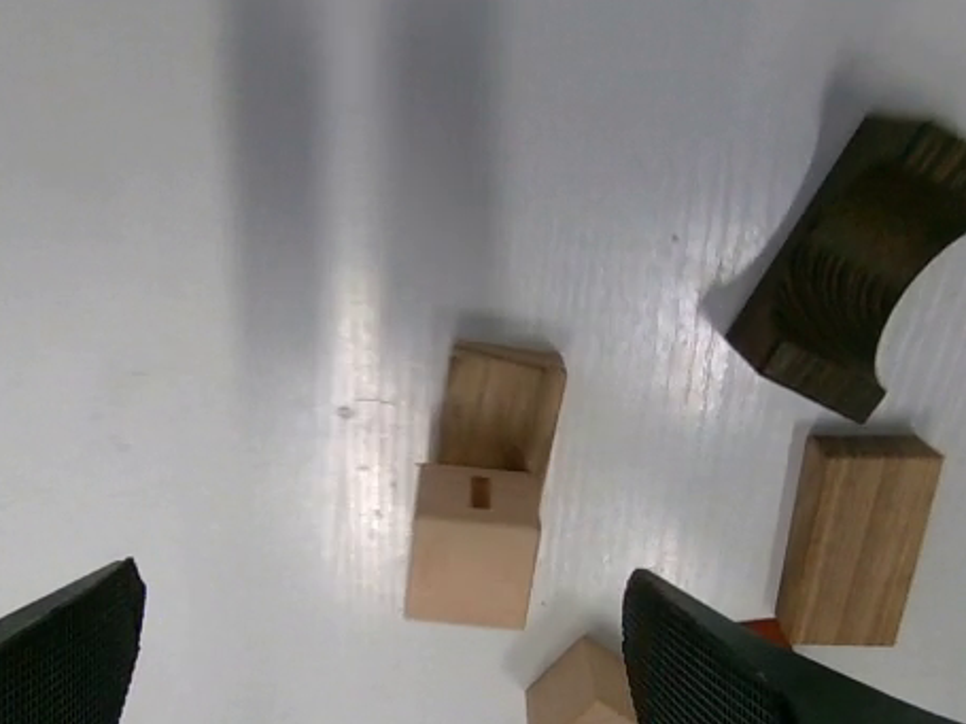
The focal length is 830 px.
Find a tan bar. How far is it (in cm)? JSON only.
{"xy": [860, 536], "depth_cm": 21.9}
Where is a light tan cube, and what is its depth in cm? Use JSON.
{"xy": [474, 542], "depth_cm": 19.4}
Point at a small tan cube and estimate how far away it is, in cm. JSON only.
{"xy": [591, 716], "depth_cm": 23.3}
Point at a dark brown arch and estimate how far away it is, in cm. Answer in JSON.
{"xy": [871, 255], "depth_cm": 19.1}
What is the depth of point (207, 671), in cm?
27.4
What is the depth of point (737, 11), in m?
0.18
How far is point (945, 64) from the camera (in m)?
0.18
